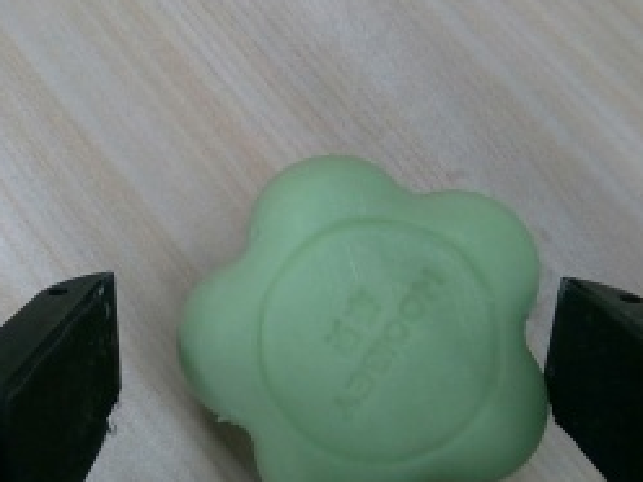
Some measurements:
What's the z-distance of point (213, 320) from the camera (inches)? -> The distance between the camera and point (213, 320) comes out to 3.6 inches.
Does point (543, 154) or point (602, 459) sit farther from the camera? -> As for point (543, 154) and point (602, 459), the farther away is point (543, 154).
Could you work out the distance between point (162, 351) and point (216, 239) (inches)? -> In the real scene, point (162, 351) and point (216, 239) are separated by 1.1 inches, point to point.
